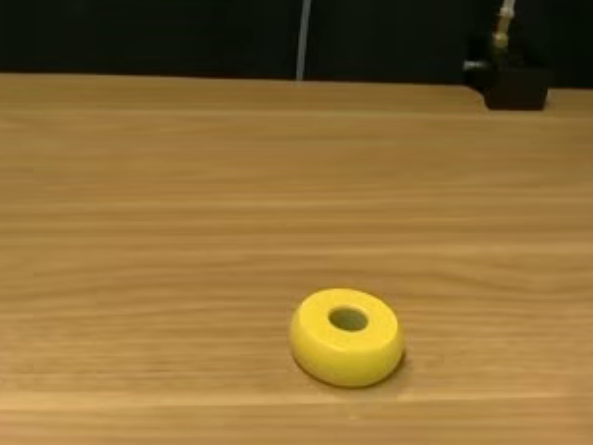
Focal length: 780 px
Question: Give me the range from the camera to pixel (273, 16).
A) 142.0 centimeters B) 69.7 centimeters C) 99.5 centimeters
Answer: B

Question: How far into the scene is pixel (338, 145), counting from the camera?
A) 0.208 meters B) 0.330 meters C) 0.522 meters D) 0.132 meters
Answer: C

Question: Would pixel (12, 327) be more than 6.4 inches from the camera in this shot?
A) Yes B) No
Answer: A

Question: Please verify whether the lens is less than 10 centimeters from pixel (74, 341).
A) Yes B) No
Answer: B

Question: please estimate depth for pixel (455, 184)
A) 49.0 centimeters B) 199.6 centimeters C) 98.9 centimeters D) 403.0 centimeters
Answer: A

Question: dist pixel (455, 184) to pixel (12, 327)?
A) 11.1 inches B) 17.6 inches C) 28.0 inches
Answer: A

